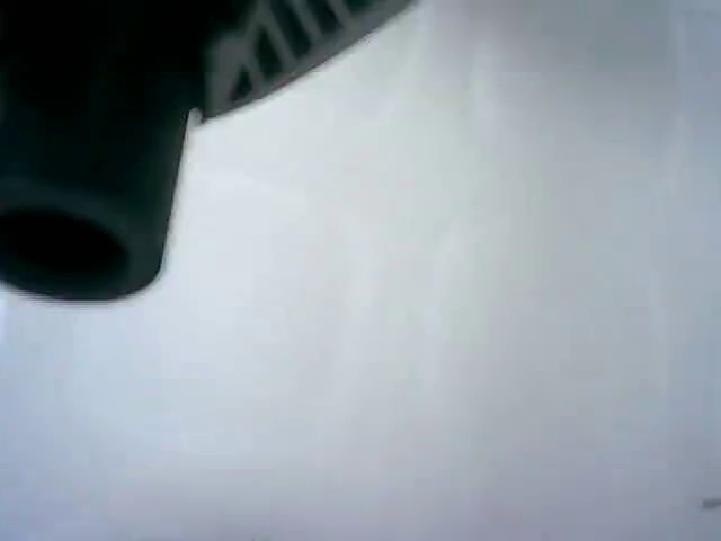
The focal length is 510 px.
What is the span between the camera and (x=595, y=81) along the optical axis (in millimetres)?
228

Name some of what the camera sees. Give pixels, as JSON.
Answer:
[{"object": "black sleeve", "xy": [79, 215]}]

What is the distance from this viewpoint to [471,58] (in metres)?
0.22
